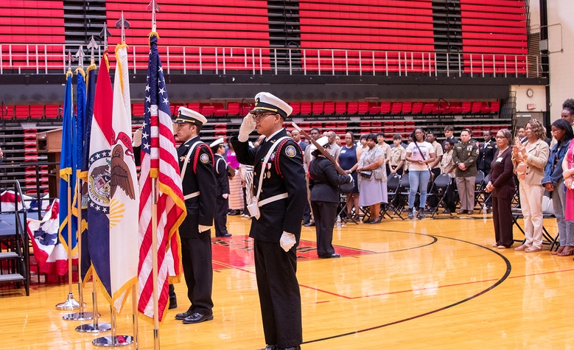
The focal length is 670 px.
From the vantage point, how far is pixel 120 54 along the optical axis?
4390 mm

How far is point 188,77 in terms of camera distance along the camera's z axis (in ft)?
55.7

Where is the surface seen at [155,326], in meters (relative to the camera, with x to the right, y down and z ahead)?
(-0.78, 0.89, 3.92)

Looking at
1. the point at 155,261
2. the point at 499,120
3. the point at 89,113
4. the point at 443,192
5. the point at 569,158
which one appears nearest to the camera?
the point at 155,261

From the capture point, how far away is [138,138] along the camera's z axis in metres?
5.64

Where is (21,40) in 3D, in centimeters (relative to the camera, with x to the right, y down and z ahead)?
(-679, -344, 1701)

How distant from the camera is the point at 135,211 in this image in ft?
14.3

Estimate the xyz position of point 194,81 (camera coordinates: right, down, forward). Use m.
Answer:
(-2.36, -2.38, 17.05)

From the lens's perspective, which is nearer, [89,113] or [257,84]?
[89,113]

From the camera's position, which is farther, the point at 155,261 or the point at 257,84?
the point at 257,84

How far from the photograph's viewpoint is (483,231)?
10794 millimetres

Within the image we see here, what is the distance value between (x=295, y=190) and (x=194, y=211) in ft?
4.86

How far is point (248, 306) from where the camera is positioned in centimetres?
583

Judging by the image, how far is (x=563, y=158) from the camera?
791 cm

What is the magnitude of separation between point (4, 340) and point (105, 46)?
227 centimetres

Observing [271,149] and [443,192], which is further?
[443,192]

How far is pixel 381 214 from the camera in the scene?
12.8m

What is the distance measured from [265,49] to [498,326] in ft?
49.4

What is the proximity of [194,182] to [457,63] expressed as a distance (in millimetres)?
18042

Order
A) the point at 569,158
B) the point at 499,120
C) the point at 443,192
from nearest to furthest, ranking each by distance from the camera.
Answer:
the point at 569,158
the point at 443,192
the point at 499,120

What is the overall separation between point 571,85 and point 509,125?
2.62 metres

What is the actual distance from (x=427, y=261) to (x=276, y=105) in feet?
13.9

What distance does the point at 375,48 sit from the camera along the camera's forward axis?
21323 mm
